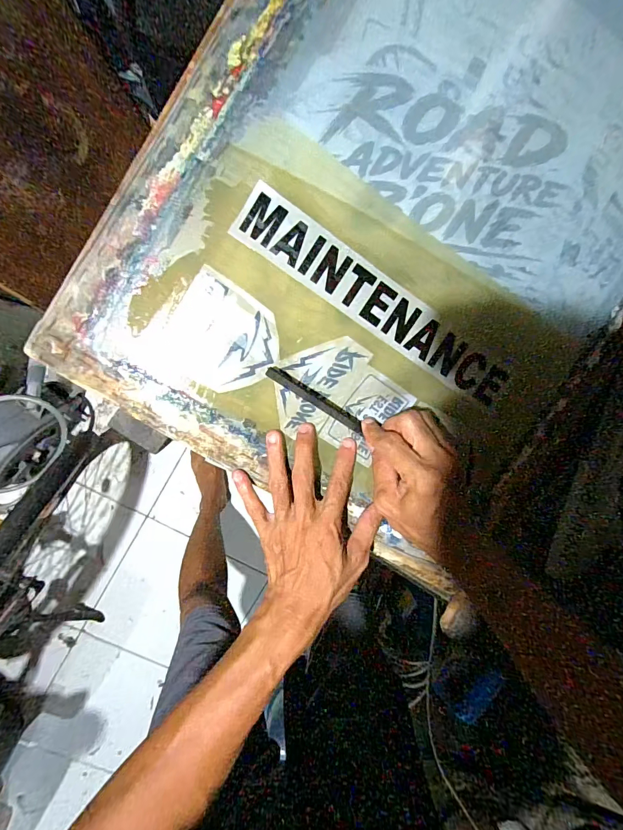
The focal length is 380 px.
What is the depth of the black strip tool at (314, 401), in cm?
35.4
